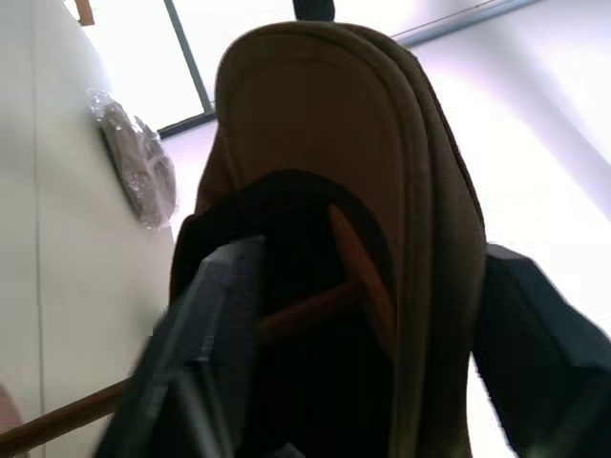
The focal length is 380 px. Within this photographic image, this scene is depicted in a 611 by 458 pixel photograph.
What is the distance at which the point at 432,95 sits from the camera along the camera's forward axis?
0.077 metres

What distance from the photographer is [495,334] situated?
71 millimetres

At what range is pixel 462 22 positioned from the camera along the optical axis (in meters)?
1.063

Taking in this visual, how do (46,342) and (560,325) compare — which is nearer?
(560,325)

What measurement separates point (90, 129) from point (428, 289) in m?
0.638

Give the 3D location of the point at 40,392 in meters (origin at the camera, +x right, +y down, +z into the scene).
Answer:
(-0.187, 0.118, 0.269)

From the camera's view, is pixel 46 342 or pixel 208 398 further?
pixel 46 342

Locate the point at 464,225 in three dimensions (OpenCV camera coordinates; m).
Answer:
(0.030, -0.001, 0.069)

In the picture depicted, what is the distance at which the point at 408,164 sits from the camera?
0.228ft

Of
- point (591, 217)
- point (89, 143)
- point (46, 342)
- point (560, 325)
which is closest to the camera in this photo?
point (560, 325)

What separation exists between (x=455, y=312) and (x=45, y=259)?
0.378 meters

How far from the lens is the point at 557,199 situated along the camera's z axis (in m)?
0.869

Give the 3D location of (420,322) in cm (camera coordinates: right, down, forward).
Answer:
(2.2, 1.7, 6.8)

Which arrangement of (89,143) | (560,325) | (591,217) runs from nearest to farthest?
1. (560,325)
2. (89,143)
3. (591,217)

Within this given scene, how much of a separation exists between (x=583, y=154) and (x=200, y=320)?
1.109 meters

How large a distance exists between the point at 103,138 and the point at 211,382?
0.652 meters

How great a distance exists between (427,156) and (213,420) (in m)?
0.061

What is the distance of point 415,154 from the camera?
6.9cm

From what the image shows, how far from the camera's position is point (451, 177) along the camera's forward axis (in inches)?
2.74

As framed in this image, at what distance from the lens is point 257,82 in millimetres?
124

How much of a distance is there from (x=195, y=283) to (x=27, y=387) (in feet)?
0.893

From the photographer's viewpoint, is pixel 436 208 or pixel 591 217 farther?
pixel 591 217

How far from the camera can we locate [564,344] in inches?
2.40
